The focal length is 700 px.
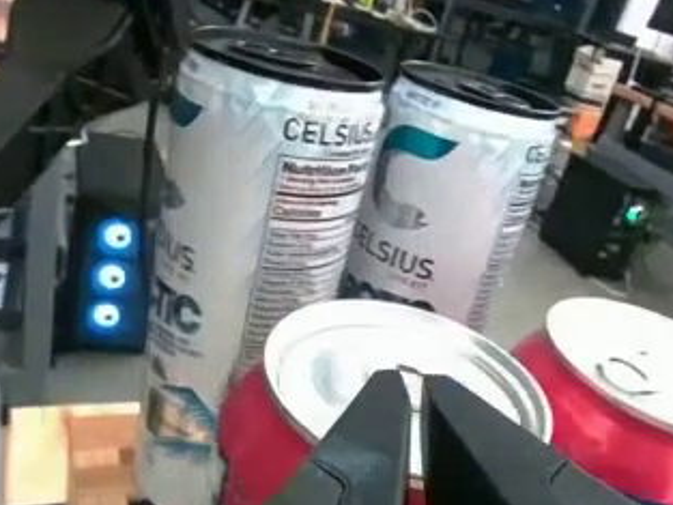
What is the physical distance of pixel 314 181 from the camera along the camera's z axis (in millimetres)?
184

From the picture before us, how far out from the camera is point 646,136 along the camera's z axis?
3.604m

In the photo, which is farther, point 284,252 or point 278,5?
point 278,5

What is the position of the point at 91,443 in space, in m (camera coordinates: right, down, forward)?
(-0.092, 0.072, 0.263)

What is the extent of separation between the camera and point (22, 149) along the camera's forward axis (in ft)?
1.137

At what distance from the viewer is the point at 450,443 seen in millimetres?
84

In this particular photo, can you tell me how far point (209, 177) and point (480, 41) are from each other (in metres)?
5.444

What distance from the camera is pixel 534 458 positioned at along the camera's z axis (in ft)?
0.243

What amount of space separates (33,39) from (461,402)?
0.345 m

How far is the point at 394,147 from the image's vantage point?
21.9 centimetres

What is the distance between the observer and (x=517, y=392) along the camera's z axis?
0.427 feet

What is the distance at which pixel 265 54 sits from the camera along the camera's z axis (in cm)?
18.8

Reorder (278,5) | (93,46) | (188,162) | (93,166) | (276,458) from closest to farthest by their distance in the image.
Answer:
(276,458), (188,162), (93,46), (93,166), (278,5)

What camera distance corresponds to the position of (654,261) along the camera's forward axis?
350.1 centimetres

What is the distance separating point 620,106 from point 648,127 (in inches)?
7.39

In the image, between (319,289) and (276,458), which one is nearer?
(276,458)

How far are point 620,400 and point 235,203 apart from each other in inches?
4.09

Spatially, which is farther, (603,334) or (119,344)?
(119,344)

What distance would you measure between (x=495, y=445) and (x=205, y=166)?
0.125 metres

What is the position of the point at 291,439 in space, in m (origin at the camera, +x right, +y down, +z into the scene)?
(-0.007, 0.030, 0.112)

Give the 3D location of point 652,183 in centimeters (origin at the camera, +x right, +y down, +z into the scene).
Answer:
(147.3, -32.0, 321.9)

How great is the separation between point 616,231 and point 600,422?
3.303m

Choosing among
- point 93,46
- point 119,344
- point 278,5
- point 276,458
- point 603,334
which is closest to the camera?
point 276,458
